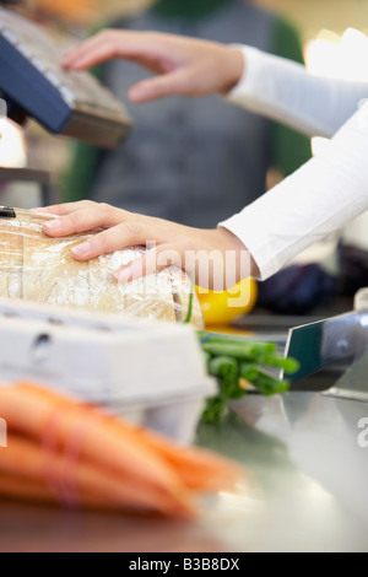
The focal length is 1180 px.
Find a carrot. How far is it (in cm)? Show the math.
Pixel: (173, 454)
Endpoints: (19, 386), (234, 481)
Span in pixels = sqrt((234 - 19)^2 + (481 - 386)^2) = 235 px
Real span: about 12.2 cm
Distance from the camera = focal length * real span / span in pixels = 1180 * 12.2 / 235 = 61.3 cm
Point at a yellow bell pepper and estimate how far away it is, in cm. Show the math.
Pixel: (228, 302)
Endpoints: (204, 312), (256, 291)
Span in pixels = sqrt((256 - 204)^2 + (312 - 291)^2) = 56 px
Real span: about 5.7 cm
Distance from the camera = focal length * real span / span in pixels = 1180 * 5.7 / 56 = 120.1 cm
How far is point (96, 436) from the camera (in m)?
0.60
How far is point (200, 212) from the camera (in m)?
1.72
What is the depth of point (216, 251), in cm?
89.2
